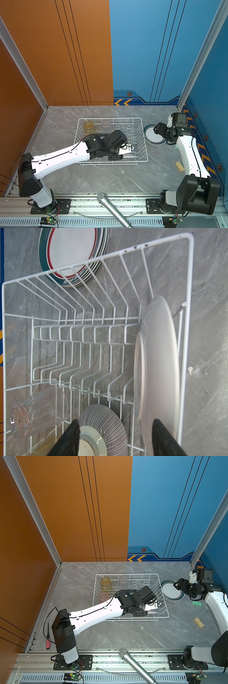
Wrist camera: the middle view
left or right to line up w/ the dish rack at 189,270?
A) left B) right
B
You're looking through the wrist camera. How would you move to aim straight at the upright white plate at 158,367?
A) right: 1.4 inches and down: 1.1 inches B) left: 1.4 inches and down: 1.1 inches C) left: 1.4 inches and up: 1.1 inches D) right: 1.4 inches and up: 1.1 inches
D
I need the offset from my fingertips to the striped bowl at 105,433 along my own left/right, up/down and forward/back axes.
A) left: 0.7 inches, up: 5.5 inches and forward: 3.6 inches B) left: 0.7 inches, down: 5.5 inches and forward: 3.6 inches
B
